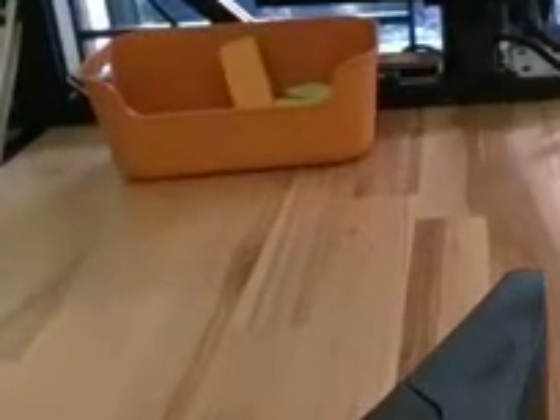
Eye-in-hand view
(1) Estimate how far from the lens pixel (448, 248) is.
Solution: Pixel (448, 248) appears at a camera distance of 20.0 inches.
(2) Straight-line distance, pixel (61, 344) to pixel (448, 248)?
Solution: The 3D distance between pixel (61, 344) and pixel (448, 248) comes to 8.0 inches.
(3) What's the depth of pixel (360, 231) in this frame?
Solution: Seen from the camera, pixel (360, 231) lies at a depth of 21.4 inches.
(4) Camera-to-pixel (267, 138) range?
Solution: Pixel (267, 138) has a depth from the camera of 25.0 inches.
(5) Let me know the depth of pixel (193, 116).
Solution: The distance between the camera and pixel (193, 116) comes out to 24.8 inches.
(6) Range to pixel (61, 344)?
Solution: The camera sees pixel (61, 344) at a depth of 18.8 inches.
